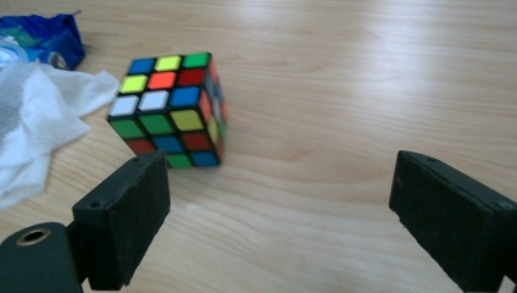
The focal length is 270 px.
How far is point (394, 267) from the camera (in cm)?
13.6
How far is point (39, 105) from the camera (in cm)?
21.3
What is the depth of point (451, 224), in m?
0.069
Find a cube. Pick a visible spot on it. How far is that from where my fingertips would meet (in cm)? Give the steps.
Where the fingertips would meet: at (278, 161), depth ≈ 11.2 cm
Cube: at (167, 114), depth ≈ 14.9 cm
Ahead = object depth - fingertip depth = 14.9 - 11.2 = 3.7 cm
Right of the fingertips ≈ -6.0 cm
Down from the fingertips ≈ -2.5 cm
Straight-line distance = √(ahead² + right² + down²) = √(3.7² + (-6.0)² + (-2.5)²) = 7.5 cm
